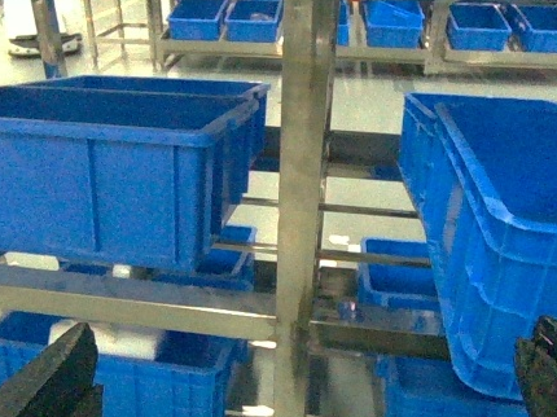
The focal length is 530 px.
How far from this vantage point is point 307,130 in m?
0.462

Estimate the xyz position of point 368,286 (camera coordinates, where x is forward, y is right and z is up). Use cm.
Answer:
(113.1, 19.3, -16.9)

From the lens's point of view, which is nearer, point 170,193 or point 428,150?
point 170,193

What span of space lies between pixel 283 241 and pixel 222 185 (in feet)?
0.653

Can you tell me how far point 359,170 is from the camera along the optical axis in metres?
1.257

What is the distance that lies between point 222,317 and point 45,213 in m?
0.250

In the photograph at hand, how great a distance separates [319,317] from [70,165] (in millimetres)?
329

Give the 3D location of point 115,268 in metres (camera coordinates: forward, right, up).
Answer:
(0.639, -0.200, -0.074)

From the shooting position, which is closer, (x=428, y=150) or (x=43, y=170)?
(x=43, y=170)

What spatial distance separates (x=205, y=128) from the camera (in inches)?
23.03

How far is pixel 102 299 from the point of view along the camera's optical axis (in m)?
0.588

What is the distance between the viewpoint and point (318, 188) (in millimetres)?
485

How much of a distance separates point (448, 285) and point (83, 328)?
50.6cm

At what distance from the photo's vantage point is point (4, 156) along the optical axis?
0.602 m

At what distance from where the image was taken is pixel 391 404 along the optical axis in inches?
32.63

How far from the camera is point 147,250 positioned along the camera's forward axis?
0.621 metres

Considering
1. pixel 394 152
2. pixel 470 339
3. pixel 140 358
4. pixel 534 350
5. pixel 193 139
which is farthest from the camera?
pixel 394 152

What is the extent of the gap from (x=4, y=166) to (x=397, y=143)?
0.864m

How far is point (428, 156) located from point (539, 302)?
473mm

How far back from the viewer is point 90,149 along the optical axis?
0.580 meters

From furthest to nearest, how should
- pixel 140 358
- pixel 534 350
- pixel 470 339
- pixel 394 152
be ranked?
pixel 394 152, pixel 140 358, pixel 470 339, pixel 534 350

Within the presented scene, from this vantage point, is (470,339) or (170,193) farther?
(170,193)

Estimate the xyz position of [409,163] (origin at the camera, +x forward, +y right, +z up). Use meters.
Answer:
(1.022, 0.254, 0.087)
